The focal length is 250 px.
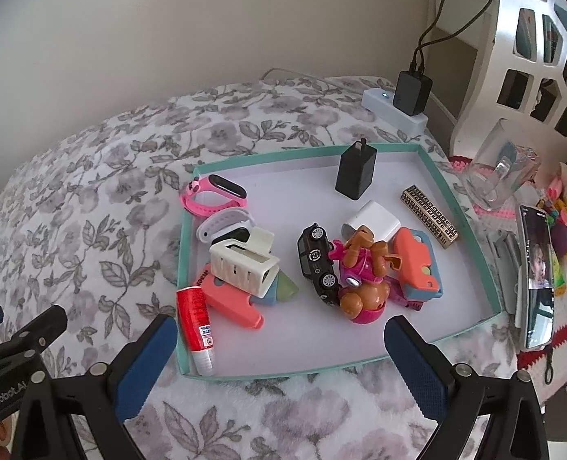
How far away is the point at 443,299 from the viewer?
19.9cm

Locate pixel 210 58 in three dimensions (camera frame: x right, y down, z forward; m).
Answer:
(-0.156, -0.378, 0.437)

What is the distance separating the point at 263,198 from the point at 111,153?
338 millimetres

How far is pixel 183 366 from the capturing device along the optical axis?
0.164 metres

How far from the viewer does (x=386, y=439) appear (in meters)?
0.138

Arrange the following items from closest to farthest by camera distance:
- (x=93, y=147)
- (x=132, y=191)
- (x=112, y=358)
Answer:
(x=112, y=358), (x=132, y=191), (x=93, y=147)

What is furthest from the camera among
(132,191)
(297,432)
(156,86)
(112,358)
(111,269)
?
(156,86)

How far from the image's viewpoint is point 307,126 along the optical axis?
13.92 inches

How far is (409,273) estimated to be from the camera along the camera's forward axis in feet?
0.608

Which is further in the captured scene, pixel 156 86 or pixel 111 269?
pixel 156 86

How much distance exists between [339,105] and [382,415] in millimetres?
433

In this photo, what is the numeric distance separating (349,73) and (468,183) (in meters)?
0.364

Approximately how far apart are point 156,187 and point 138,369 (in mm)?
294

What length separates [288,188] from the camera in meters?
0.284

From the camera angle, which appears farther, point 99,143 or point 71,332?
point 99,143

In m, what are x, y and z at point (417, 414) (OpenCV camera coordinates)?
(0.115, 0.154, 0.146)

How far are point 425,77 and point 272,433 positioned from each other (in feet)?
1.501

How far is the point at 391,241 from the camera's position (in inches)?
8.90

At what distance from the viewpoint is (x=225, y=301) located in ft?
0.639

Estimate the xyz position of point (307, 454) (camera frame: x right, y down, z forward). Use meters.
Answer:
(0.020, 0.177, 0.139)

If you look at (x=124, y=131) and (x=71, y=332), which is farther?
(x=124, y=131)

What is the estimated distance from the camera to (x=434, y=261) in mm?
199

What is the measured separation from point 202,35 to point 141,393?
587 mm
